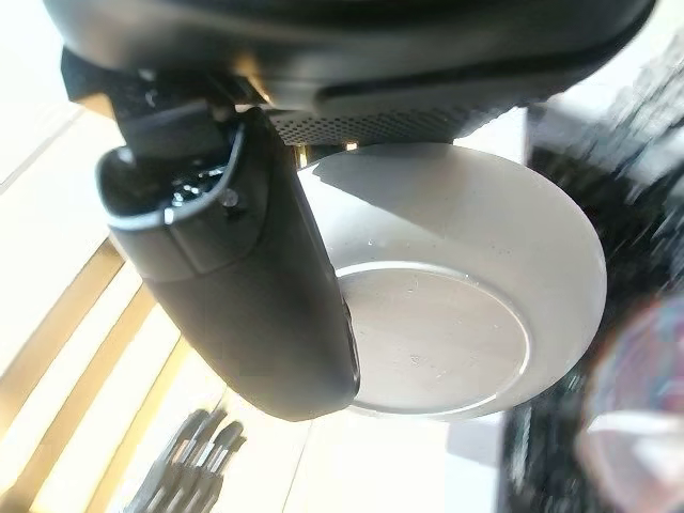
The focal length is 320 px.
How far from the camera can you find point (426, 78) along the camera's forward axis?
5.2cm

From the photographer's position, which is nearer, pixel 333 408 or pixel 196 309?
pixel 196 309

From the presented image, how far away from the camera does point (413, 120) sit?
78 millimetres

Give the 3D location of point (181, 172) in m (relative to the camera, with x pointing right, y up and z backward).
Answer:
(-0.028, 0.016, -0.056)

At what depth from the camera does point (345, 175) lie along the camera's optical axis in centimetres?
11.7

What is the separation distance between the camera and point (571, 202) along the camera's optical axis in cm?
12.8

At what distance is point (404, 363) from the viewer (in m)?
0.141

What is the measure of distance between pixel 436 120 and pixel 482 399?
12.8cm

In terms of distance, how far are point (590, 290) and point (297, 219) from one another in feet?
0.405

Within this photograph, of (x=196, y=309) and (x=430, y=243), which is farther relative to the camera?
(x=430, y=243)

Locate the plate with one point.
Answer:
(461, 290)

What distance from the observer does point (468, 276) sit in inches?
4.39

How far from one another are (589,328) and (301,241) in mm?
130

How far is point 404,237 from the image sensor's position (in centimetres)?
11.1

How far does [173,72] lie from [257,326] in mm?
49

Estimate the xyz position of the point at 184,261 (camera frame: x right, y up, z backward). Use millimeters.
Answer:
(-29, 1, -60)

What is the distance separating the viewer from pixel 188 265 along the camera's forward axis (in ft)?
0.199
